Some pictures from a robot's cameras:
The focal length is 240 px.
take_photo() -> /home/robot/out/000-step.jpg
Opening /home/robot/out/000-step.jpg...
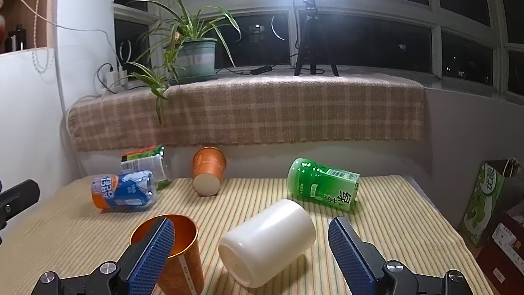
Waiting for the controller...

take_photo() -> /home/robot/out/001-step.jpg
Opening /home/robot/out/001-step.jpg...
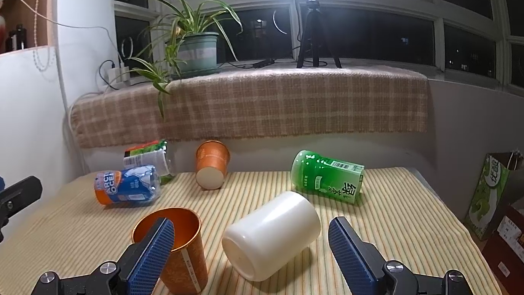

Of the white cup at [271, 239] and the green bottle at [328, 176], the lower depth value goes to the white cup.
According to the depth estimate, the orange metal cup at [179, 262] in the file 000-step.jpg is 19.1 cm from the camera.
